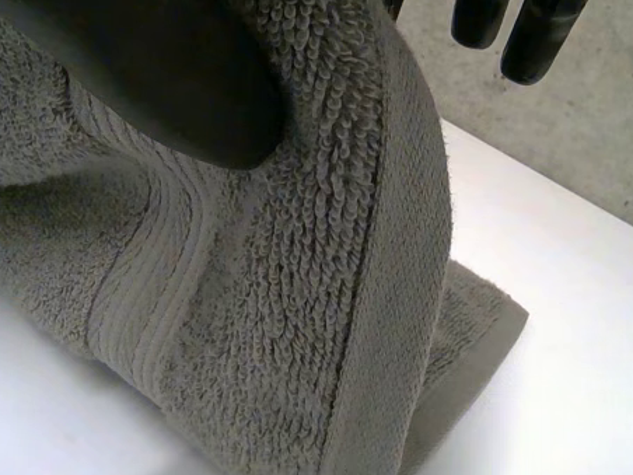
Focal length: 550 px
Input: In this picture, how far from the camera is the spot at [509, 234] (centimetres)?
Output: Estimated at 50.7 cm.
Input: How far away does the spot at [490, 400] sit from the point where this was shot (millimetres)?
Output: About 344 mm from the camera.
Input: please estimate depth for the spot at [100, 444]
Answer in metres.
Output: Roughly 0.248 m.
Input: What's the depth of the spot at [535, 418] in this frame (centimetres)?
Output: It's roughly 34.5 cm from the lens.
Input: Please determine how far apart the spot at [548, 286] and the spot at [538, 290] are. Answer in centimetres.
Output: Just about 1.6 cm.
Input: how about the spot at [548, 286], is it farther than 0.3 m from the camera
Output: yes
